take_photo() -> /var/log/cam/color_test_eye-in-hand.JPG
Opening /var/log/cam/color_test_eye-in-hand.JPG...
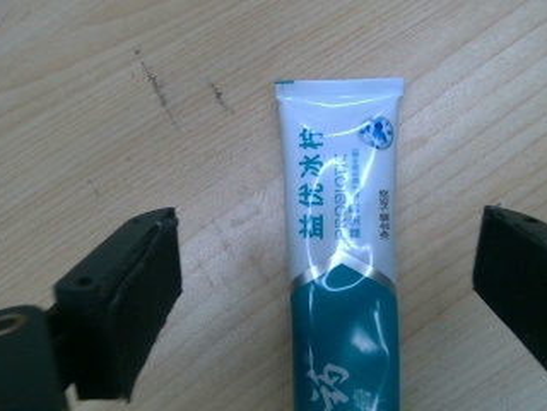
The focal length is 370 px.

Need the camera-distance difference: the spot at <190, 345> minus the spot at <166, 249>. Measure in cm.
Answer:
5.5 centimetres.
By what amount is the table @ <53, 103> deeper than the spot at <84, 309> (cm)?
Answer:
10.4 centimetres.
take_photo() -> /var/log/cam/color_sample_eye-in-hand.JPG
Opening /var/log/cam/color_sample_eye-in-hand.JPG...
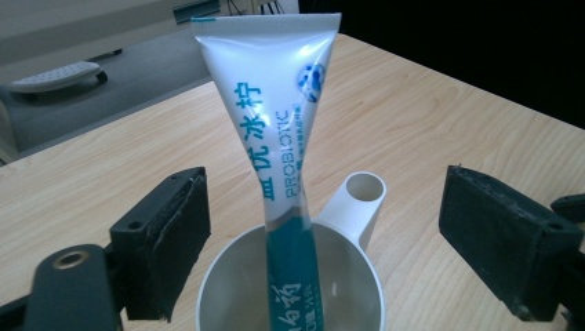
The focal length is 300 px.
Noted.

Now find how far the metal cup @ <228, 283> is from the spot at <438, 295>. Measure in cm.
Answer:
15.7 centimetres.
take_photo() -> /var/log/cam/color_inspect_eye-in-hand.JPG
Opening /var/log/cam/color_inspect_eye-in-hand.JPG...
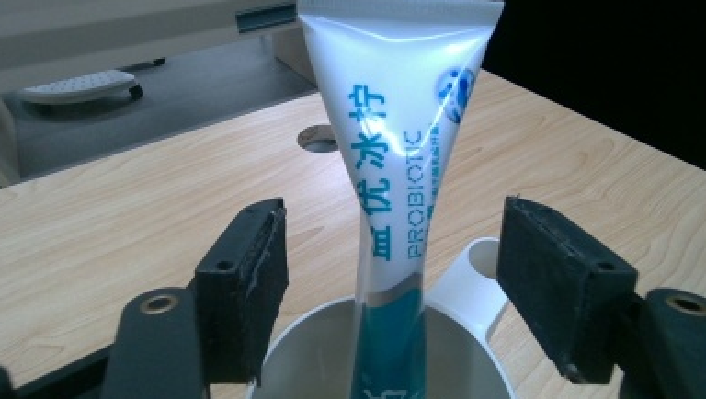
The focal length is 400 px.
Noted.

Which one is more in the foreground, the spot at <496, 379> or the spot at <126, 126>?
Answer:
The spot at <496, 379>.
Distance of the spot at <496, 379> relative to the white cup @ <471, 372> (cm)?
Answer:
1.0 centimetres.
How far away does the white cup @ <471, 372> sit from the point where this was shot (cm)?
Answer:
12.3 centimetres.
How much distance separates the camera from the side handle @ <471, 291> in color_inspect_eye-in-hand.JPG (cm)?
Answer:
13.5 centimetres.
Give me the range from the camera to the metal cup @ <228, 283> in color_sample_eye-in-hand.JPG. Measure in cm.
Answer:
14.0 centimetres.
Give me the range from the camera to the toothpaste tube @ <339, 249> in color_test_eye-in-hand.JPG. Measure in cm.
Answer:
12.3 centimetres.
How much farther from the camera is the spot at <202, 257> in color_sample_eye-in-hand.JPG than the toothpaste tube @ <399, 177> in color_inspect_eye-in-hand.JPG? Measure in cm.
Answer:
17.6 centimetres.
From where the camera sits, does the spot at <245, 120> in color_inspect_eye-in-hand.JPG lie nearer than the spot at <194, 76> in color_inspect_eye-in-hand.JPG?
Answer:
Yep.
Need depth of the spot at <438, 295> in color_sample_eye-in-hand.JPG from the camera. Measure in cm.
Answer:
21.3 centimetres.
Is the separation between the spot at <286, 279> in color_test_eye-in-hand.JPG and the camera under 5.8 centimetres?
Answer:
Nope.
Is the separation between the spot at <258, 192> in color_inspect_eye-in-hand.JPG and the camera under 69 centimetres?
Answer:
Yep.
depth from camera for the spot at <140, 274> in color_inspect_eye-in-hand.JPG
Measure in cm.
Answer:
26.2 centimetres.
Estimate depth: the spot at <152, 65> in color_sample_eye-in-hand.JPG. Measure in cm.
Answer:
173.8 centimetres.
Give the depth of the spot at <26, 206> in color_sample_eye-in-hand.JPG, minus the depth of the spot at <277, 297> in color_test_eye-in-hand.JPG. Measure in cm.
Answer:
14.3 centimetres.
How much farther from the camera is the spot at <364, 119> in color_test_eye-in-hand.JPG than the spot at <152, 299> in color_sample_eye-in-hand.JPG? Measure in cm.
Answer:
6.2 centimetres.
